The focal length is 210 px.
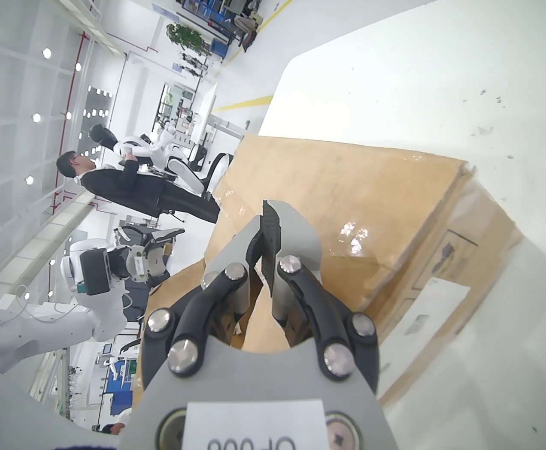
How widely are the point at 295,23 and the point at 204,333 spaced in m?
3.082

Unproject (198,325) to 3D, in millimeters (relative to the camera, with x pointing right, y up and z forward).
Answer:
(-23, -31, 63)

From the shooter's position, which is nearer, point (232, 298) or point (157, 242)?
point (232, 298)

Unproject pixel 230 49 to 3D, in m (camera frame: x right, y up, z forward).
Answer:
(-1.156, 4.702, 5.118)

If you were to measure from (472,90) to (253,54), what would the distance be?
4082mm

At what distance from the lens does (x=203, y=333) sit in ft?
0.202

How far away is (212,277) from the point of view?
8.3cm

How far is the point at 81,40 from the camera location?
508.9 centimetres

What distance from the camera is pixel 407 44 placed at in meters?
0.281

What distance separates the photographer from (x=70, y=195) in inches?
245.54

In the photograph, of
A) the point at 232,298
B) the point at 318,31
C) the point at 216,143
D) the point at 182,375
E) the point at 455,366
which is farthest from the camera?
the point at 216,143

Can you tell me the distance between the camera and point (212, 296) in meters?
0.073

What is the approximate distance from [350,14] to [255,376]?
6.933ft

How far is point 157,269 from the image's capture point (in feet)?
1.294

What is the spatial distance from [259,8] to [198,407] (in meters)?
5.674

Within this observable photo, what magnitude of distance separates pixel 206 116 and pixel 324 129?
1.754 metres

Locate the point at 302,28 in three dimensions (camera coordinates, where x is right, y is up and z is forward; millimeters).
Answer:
(304, 2002, 1931)

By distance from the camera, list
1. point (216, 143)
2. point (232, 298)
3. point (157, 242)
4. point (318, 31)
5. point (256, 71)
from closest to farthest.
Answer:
point (232, 298), point (157, 242), point (318, 31), point (256, 71), point (216, 143)

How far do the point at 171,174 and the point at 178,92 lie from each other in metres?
5.839

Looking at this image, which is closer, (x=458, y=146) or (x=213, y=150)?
(x=458, y=146)

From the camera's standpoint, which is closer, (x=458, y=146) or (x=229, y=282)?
(x=229, y=282)

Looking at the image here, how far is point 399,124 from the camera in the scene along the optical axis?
0.278 meters

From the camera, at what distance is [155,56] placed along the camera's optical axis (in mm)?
5830
